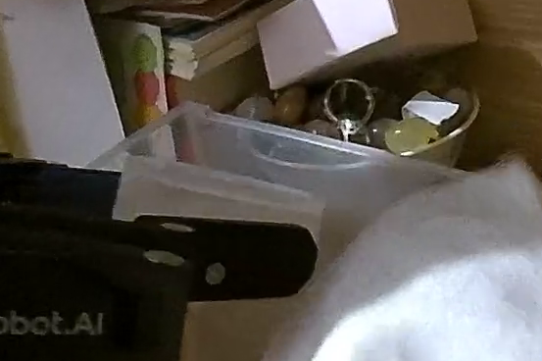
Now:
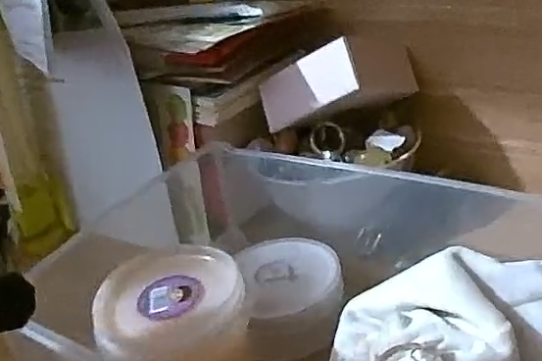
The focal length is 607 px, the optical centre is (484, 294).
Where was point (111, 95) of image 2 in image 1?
[60, 34]
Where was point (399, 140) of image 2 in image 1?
[449, 110]
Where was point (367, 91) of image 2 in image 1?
[407, 40]
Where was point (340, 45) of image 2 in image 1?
out of view
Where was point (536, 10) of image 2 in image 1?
out of view
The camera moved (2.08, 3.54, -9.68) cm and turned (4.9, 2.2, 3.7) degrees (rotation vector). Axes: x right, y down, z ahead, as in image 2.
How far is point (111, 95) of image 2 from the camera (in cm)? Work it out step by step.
In image 1: (60, 34)
Lens distortion: too large to triangulate
Depth by eye ≈ 30.6 cm
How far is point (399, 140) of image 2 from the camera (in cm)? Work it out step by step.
In image 1: (449, 110)
Lens distortion: too large to triangulate
Depth by eye ≈ 34.8 cm
